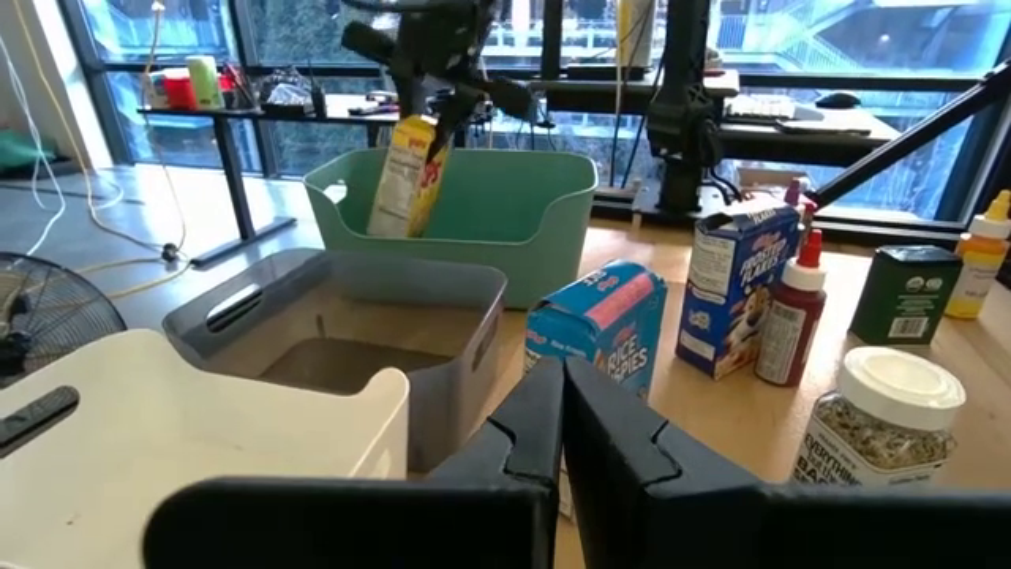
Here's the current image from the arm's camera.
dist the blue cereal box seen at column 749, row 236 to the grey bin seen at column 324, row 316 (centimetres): 34.5
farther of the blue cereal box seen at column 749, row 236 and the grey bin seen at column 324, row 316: grey bin
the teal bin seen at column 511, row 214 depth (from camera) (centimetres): 60.5
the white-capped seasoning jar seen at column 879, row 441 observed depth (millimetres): 216
